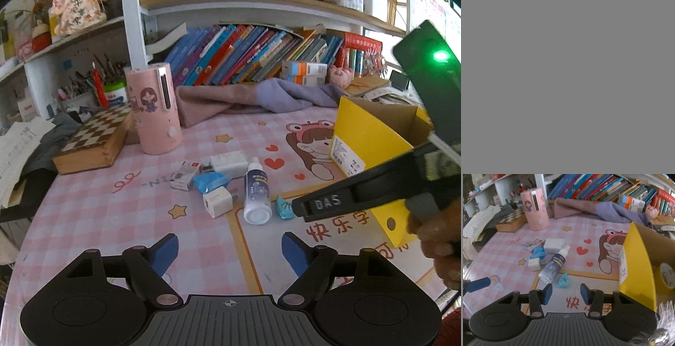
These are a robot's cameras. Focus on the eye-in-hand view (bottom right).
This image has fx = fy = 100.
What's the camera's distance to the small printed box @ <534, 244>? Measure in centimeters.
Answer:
30 centimeters.
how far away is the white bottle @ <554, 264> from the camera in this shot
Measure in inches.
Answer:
9 inches.
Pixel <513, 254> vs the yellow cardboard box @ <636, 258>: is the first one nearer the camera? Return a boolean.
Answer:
False
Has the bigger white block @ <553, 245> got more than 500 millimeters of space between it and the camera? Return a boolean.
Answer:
False
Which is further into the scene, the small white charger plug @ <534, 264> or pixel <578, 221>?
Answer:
Pixel <578, 221>.
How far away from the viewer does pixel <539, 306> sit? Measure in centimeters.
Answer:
7 centimeters.
